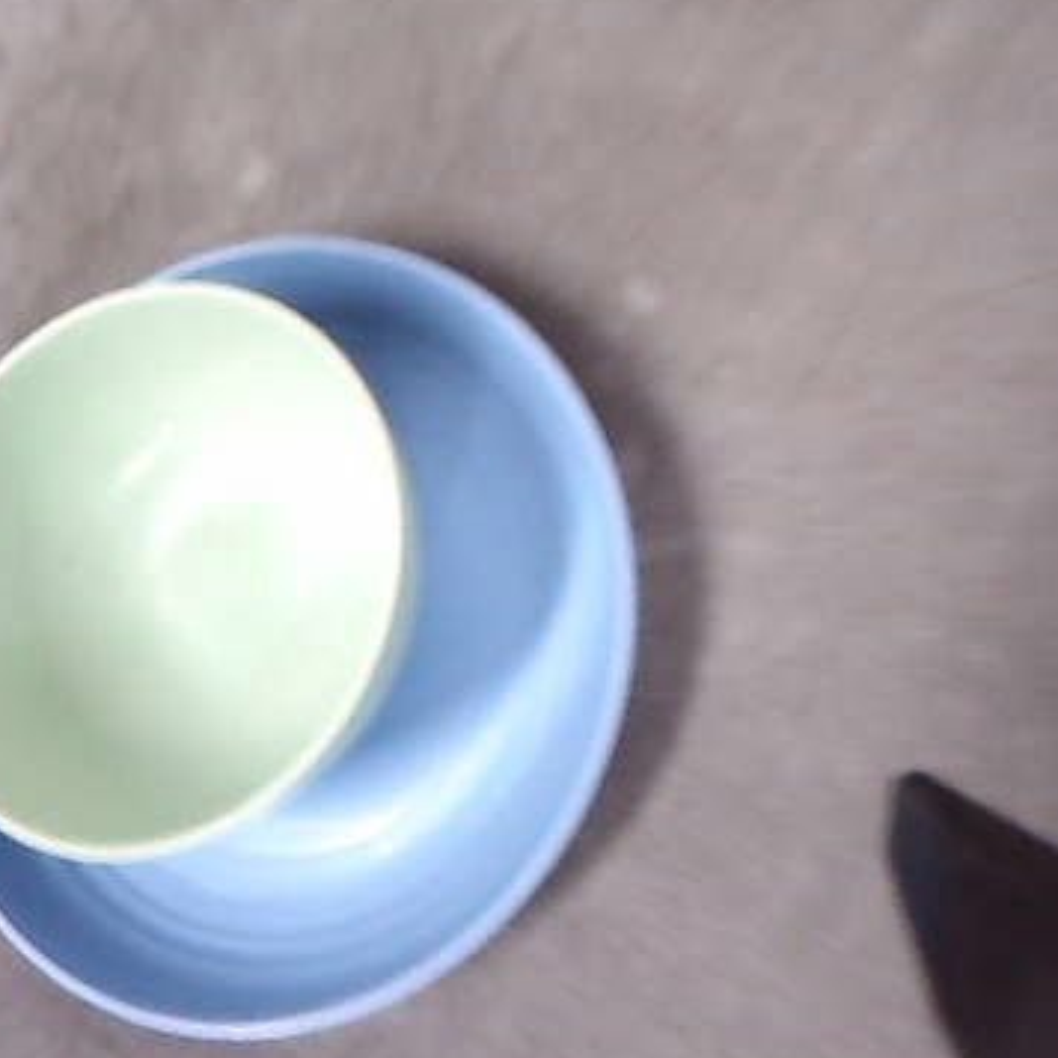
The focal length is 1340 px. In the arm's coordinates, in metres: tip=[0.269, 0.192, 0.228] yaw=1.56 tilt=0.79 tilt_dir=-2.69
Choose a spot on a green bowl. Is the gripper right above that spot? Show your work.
Green bowl: pixel (158, 545)
Where the gripper would land: (780, 893)
Offset right in the picture: about -0.153 m
Offset up in the picture: about 0.088 m
Picture right, in the arm's axes = (cos(yaw), sin(yaw)) = (cos(1.56), sin(1.56)) = (0.011, 1.000)
Picture up, in the arm's axes = (-sin(yaw), cos(yaw)) = (-1.000, 0.011)
Move = offset right * picture right + offset up * picture up = -0.153 * (0.011, 1.000) + 0.088 * (-1.000, 0.011) = (-0.090, -0.152) m
Target = tip + move = (0.269, 0.192) + (-0.090, -0.152) = (0.179, 0.040) m
Length of the move = sqrt((-0.090)^2 + (-0.152)^2) = 0.177 m
Lined up (within 0.02 m)? 0.177 >= 0.02, so no
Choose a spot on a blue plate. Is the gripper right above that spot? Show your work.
Blue plate: pixel (316, 916)
Where the gripper would land: (780, 893)
Offset right in the picture: about -0.108 m
Offset up in the picture: about -0.006 m
Picture right, in the arm's axes = (cos(yaw), sin(yaw)) = (cos(1.56), sin(1.56)) = (0.011, 1.000)
Picture up, in the arm's axes = (-sin(yaw), cos(yaw)) = (-1.000, 0.011)
Move = offset right * picture right + offset up * picture up = -0.108 * (0.011, 1.000) + (-0.006) * (-1.000, 0.011) = (0.005, -0.108) m
Target = tip + move = (0.269, 0.192) + (0.005, -0.108) = (0.274, 0.084) m
Length of the move = sqrt(0.005^2 + (-0.108)^2) = 0.108 m
Lined up (within 0.02 m)? 0.108 >= 0.02, so no
